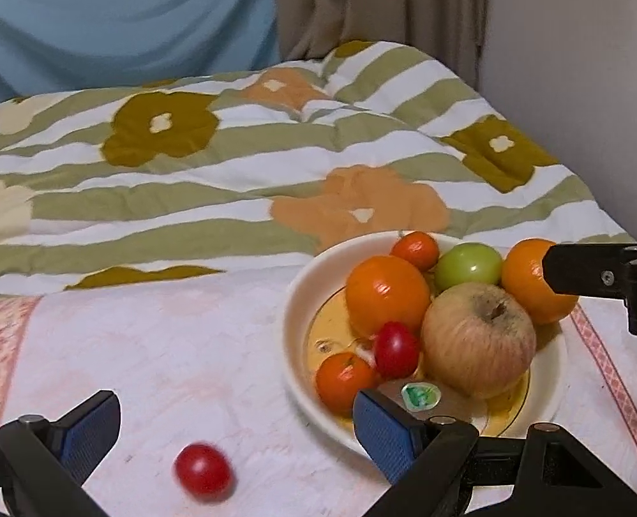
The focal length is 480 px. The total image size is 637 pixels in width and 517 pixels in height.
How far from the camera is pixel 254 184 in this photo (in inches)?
32.08

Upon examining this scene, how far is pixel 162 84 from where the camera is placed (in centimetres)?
116.5

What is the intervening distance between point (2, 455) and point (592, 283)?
0.181 meters

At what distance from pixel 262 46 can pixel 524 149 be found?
930 mm

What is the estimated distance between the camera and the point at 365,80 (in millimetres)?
1106

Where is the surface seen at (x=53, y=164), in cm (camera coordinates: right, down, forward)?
(-54.2, -20.5, 87.2)

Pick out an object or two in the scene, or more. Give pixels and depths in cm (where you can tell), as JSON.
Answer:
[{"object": "wall", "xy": [628, 39]}, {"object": "cloth", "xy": [149, 345], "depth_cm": 33.0}, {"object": "cream plate", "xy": [548, 390], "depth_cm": 27.3}, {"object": "flowered striped quilt", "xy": [181, 186], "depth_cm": 79.9}, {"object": "loose red tomato", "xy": [205, 473], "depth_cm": 23.7}, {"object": "big apple", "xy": [478, 339], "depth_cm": 25.6}]

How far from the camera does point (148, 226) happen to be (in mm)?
732

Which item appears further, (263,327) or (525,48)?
(525,48)

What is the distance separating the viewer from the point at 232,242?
69.1 centimetres

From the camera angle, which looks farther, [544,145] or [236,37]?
[236,37]

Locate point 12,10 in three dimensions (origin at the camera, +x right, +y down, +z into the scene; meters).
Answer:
(-0.897, -0.799, 1.102)

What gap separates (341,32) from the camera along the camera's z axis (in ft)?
3.883

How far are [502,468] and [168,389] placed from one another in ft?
0.841

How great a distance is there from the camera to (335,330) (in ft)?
1.111

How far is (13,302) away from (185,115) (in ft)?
2.120

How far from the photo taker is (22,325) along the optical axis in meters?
0.340

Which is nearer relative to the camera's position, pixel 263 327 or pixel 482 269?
pixel 482 269
